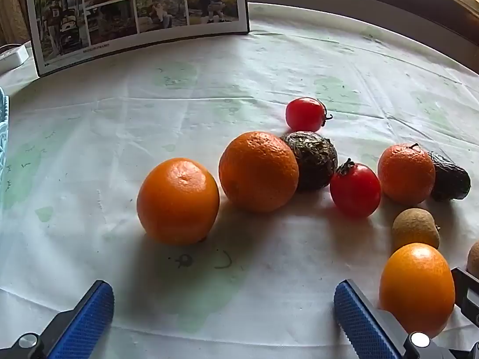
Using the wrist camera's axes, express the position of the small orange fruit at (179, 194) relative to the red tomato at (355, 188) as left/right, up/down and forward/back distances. Left: 8.3 centimeters, then down: 0.4 centimeters, then back: 1.6 centimeters
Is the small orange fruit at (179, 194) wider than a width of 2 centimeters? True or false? True
